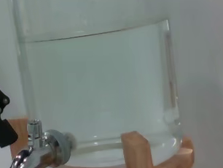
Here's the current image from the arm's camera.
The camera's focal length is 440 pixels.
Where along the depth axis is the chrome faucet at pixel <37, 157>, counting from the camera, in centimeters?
38.0 centimeters
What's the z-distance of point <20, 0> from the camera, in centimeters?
38.7 centimeters
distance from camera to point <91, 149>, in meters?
0.392 meters
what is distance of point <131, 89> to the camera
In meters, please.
0.381 meters
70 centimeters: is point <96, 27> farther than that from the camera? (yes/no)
no
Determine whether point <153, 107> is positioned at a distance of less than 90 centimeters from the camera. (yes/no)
yes
